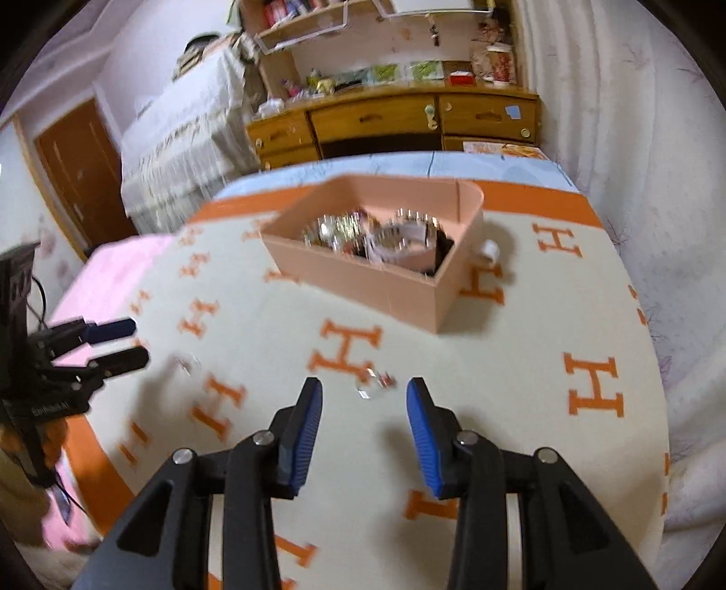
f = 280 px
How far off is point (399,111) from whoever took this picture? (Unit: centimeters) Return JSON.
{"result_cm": 77.2}
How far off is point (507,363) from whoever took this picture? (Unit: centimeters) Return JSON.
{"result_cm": 15.7}
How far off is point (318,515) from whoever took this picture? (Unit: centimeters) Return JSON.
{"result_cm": 12.3}
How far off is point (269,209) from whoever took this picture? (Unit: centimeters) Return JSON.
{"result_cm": 37.3}
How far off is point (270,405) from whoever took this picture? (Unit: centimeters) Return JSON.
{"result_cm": 17.5}
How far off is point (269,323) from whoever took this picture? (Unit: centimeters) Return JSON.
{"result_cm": 22.4}
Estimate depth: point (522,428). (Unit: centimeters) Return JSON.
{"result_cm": 12.9}
